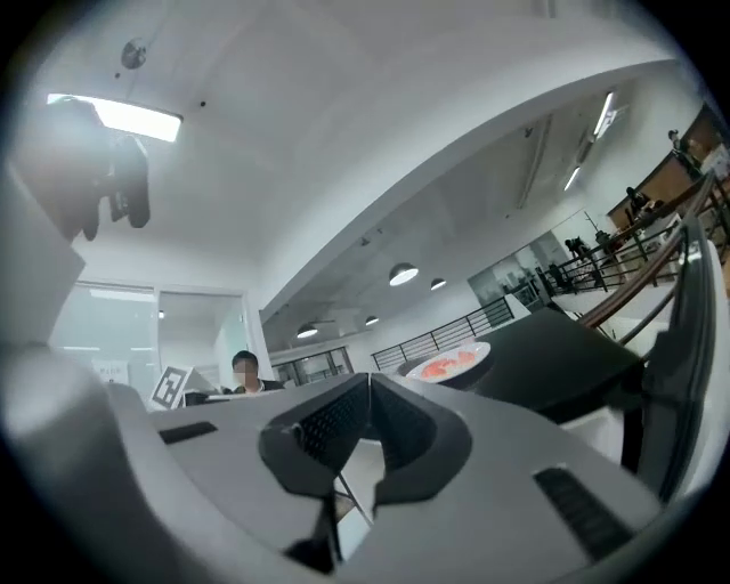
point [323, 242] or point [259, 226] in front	point [323, 242]
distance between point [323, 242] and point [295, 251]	0.40m
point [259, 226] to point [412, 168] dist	2.24m
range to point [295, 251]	1.51m
